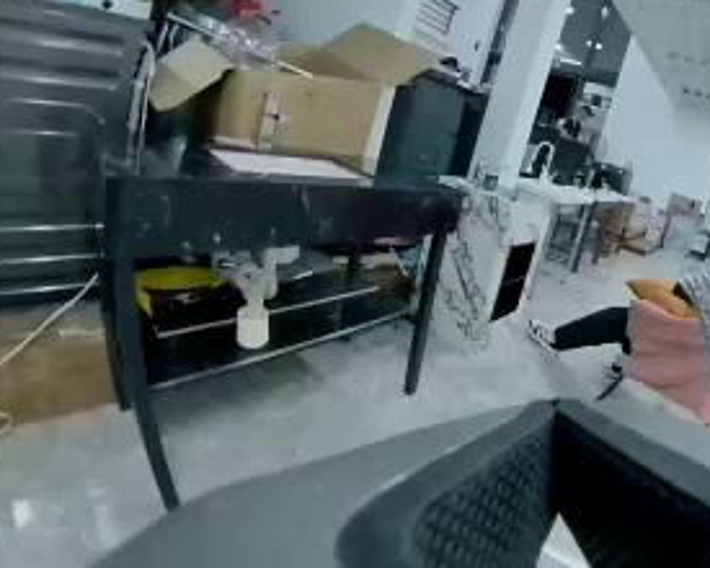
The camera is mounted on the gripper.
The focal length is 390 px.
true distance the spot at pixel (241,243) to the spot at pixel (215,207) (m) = 0.1
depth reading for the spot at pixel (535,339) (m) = 2.2
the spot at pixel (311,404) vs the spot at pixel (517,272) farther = spot at pixel (517,272)
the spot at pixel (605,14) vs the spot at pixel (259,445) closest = spot at pixel (259,445)
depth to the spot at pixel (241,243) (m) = 0.9
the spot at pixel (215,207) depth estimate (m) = 0.8
